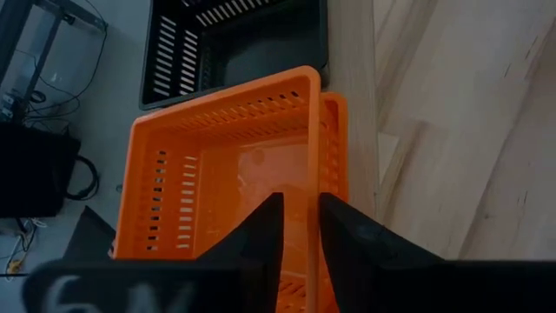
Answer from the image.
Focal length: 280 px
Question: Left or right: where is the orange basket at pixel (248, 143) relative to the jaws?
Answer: left

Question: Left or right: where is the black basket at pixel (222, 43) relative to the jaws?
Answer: left

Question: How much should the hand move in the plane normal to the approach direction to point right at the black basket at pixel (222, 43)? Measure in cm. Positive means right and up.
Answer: -6.7, 6.9

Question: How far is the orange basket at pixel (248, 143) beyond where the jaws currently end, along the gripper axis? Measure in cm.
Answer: 9.8

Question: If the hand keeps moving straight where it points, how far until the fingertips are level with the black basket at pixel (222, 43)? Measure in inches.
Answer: 7.8

